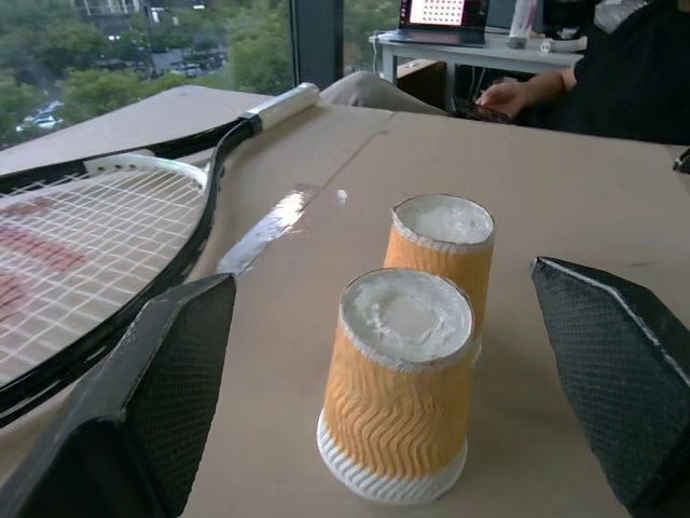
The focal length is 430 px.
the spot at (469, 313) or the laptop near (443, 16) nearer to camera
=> The spot at (469, 313).
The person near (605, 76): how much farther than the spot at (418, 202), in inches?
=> Roughly 24.7 inches.
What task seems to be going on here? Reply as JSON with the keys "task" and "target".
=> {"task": "reaching to grasp a cup", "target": "upside-down orange and white paper cup"}
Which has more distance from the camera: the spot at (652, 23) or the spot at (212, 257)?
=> The spot at (652, 23).
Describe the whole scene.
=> Two upside-down orange and white paper cups stand on a light brown table between two dark gripper fingers, with a racket lying to the left. Behind the table, a person in black holds a phone near a desk with an open laptop. Large windows look out on trees and parked cars.
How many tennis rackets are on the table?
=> One racket.
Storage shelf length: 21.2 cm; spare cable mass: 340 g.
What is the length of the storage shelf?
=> The storage shelf is 21.2 cm long.
